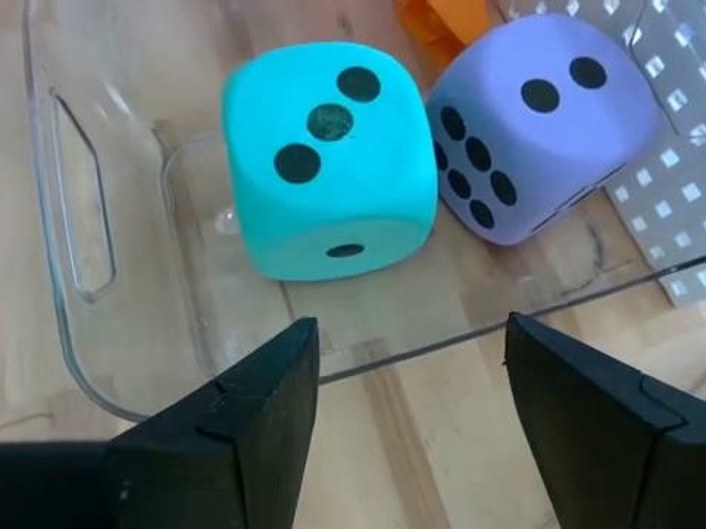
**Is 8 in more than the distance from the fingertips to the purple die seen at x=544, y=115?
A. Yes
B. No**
A. Yes

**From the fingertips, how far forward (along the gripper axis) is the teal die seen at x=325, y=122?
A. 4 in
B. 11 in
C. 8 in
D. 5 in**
A. 4 in

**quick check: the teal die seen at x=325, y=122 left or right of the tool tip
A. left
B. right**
A. left

